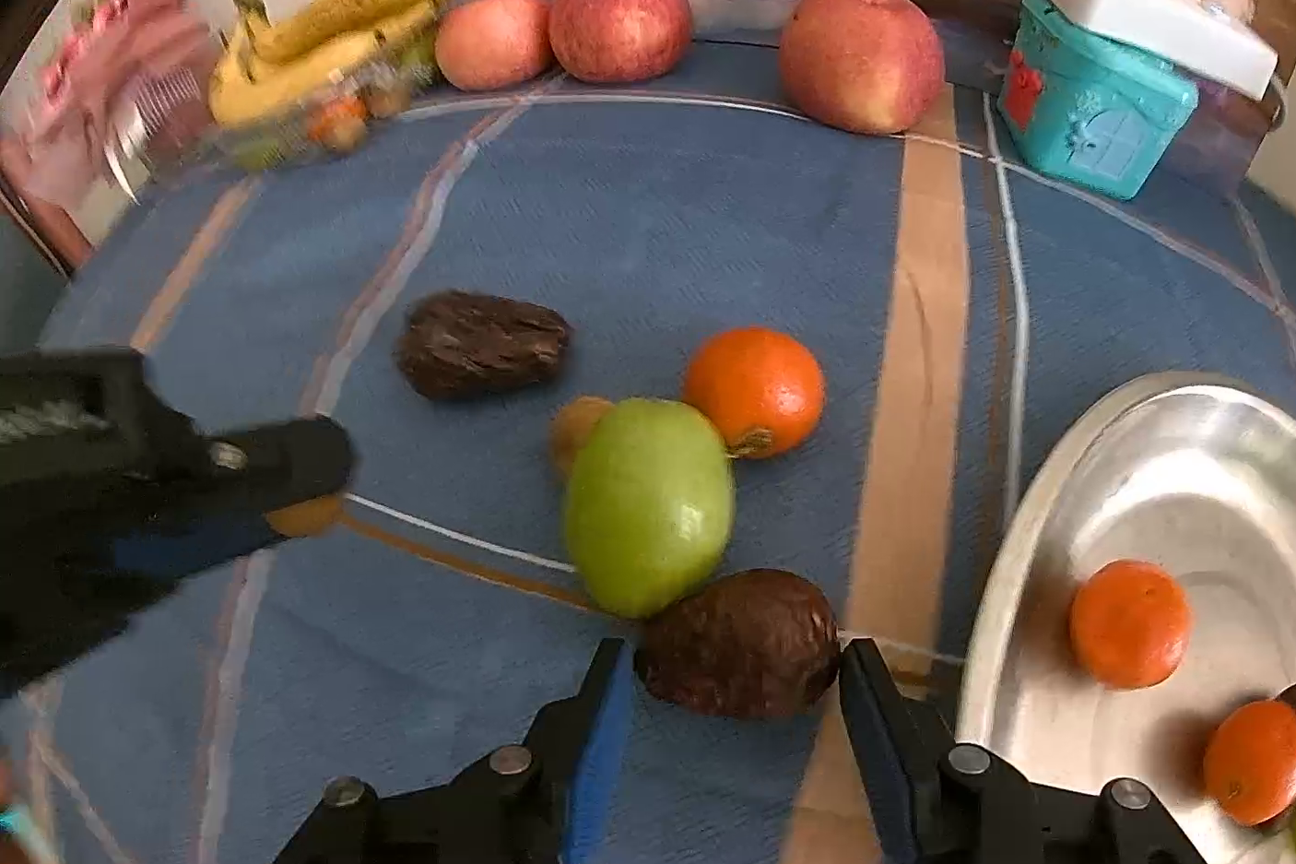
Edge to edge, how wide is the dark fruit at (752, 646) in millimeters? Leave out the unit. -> 43
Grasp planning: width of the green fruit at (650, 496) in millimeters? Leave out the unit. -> 38
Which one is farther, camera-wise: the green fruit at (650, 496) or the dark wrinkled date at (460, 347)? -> dark wrinkled date
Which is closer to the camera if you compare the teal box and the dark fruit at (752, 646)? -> dark fruit
